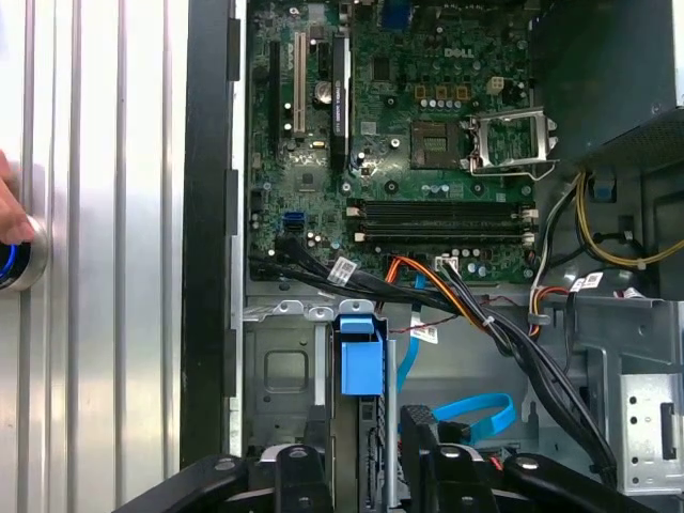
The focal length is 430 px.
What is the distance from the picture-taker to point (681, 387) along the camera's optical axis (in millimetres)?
216

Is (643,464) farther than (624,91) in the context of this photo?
No

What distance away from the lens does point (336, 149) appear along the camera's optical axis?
29.4 centimetres

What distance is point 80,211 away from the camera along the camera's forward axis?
0.367 metres

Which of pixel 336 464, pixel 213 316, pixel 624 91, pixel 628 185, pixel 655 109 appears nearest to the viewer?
pixel 213 316

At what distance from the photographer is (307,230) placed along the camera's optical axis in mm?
355

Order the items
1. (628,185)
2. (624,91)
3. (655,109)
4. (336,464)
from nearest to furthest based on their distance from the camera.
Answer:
(336,464), (655,109), (624,91), (628,185)

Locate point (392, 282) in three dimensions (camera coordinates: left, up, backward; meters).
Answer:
(-0.039, -0.016, -0.313)

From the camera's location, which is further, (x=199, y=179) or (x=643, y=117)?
(x=643, y=117)

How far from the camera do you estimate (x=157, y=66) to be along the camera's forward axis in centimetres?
37.8

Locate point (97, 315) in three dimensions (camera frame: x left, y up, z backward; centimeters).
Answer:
(20.8, -4.7, -36.2)

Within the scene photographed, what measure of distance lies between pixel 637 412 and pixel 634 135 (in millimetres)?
173

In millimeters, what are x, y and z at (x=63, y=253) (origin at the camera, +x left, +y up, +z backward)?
(239, 7, -364)

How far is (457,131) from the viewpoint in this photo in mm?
366

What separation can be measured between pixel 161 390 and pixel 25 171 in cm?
22.6

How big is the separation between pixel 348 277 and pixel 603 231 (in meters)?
0.252

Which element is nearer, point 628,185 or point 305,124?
point 305,124

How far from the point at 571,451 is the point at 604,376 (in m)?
0.083

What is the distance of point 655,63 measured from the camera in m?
0.243

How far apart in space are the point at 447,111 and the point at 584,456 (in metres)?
0.292

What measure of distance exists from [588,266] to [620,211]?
62mm

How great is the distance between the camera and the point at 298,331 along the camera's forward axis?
0.365 metres

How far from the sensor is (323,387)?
21.5 cm
